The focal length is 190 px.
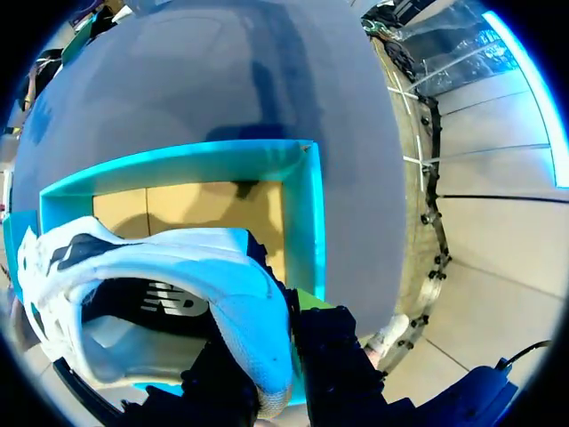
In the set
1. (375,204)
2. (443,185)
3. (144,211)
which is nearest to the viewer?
(144,211)

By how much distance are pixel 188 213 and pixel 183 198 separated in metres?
0.022

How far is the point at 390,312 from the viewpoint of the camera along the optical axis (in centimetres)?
32.5

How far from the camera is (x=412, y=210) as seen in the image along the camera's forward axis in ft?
3.973

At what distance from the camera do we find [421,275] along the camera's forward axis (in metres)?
1.304

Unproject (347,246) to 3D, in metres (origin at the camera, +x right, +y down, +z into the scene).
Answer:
(0.105, 0.048, 0.293)

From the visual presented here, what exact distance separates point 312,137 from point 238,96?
137 millimetres

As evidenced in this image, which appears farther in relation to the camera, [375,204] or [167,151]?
[375,204]

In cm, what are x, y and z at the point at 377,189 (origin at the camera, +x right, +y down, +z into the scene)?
(16.4, -5.0, 29.5)

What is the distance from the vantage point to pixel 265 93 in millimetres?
255

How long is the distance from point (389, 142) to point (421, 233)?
4.517 ft

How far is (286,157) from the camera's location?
14.5 centimetres

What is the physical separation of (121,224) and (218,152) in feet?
0.830

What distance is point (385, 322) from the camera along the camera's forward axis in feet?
1.070

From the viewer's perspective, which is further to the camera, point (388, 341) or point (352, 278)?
point (388, 341)

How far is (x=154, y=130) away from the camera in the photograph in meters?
0.232

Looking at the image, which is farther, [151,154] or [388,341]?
[388,341]

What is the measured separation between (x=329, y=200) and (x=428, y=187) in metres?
1.503

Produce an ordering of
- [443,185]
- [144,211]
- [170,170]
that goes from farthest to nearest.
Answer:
[443,185]
[144,211]
[170,170]

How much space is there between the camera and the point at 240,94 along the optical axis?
25.0 centimetres

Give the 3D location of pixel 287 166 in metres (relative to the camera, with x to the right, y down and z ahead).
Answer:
(0.004, -0.049, 0.177)

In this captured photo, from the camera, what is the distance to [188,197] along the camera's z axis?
0.245 metres

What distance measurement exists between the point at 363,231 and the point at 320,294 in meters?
0.192
